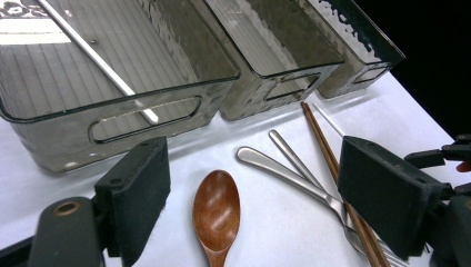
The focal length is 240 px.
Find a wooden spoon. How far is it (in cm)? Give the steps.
Pixel: (217, 206)
Opposite edges: (193, 218), (239, 218)
Span in the image = 239 − 193 = 46 px
True span ≈ 3.9 cm
Depth = focal length × true span / span in the image = 240 × 3.9 / 46 = 20.3 cm
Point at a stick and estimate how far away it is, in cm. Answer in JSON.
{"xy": [374, 253], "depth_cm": 24.1}
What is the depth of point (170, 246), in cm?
18.4
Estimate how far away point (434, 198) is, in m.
0.065
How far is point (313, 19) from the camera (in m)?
0.333
